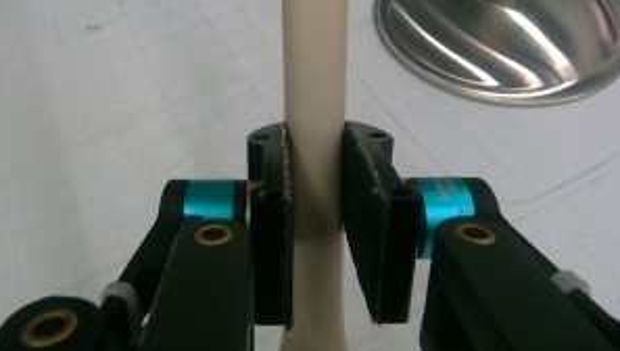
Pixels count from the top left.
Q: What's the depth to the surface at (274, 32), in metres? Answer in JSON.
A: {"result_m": 0.285}
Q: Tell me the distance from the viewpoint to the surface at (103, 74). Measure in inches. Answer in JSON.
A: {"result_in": 10.6}
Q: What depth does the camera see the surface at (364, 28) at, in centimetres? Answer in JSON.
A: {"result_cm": 28.4}
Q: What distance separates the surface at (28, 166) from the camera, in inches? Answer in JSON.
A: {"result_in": 9.2}
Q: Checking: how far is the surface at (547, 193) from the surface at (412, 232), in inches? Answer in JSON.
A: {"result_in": 6.7}
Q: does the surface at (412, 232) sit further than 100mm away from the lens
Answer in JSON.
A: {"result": false}
